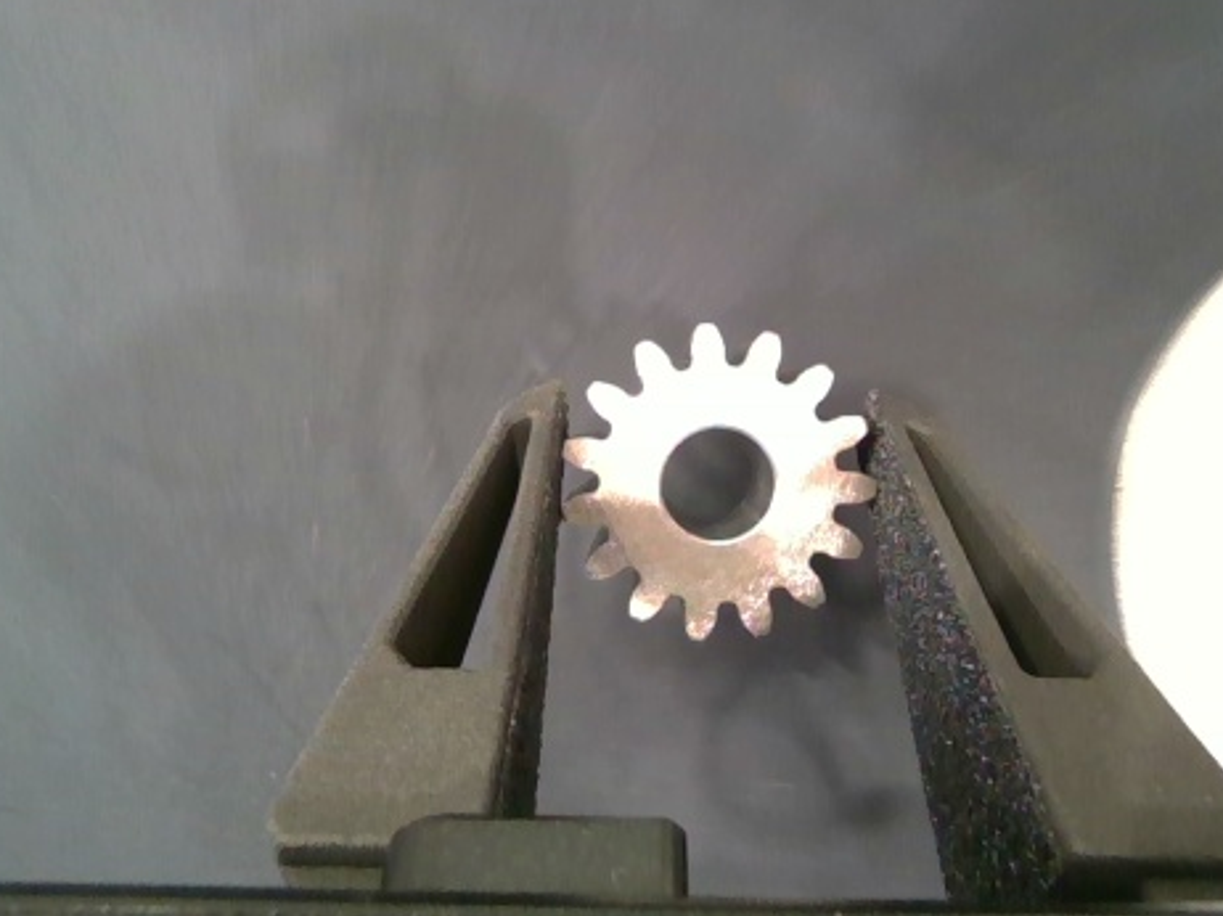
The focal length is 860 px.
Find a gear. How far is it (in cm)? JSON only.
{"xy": [713, 570], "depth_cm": 11.9}
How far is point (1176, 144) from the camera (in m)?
0.165
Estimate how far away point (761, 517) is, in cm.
12.1
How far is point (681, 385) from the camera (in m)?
0.117
